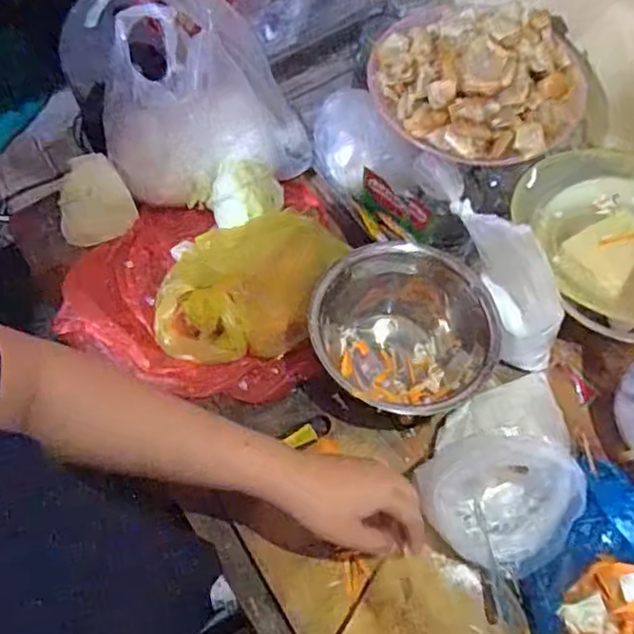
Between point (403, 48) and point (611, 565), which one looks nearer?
point (611, 565)

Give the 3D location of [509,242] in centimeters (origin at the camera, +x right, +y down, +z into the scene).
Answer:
(16.7, -6.6, 54.4)

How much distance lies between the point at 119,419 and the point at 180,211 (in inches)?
14.00

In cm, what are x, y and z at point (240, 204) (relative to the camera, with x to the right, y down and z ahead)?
(-8.5, -12.1, 64.7)

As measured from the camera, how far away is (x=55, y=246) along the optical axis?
0.718 m

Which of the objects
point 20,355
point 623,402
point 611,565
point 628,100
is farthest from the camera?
point 628,100

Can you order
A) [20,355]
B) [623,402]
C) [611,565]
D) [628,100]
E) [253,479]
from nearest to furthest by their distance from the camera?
1. [20,355]
2. [253,479]
3. [611,565]
4. [623,402]
5. [628,100]

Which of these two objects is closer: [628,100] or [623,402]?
[623,402]

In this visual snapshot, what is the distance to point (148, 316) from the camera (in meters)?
0.652

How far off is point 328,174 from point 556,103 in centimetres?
24.4

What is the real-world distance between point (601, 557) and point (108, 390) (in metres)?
0.445

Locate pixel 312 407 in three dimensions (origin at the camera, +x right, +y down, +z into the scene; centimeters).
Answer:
(-0.7, 9.0, 61.2)

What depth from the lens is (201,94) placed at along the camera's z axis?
0.588 m

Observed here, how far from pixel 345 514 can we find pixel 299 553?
111 mm

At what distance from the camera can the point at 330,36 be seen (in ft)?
2.631

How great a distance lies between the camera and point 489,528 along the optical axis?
55.8 cm

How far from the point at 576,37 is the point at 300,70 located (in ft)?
1.064

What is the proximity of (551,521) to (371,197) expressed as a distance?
0.361 m

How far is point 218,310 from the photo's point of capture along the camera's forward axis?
57.8cm

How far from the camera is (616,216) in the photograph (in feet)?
2.189

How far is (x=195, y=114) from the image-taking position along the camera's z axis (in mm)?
602

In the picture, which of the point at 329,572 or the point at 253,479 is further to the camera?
the point at 329,572

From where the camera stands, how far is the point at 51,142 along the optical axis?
1.362 meters
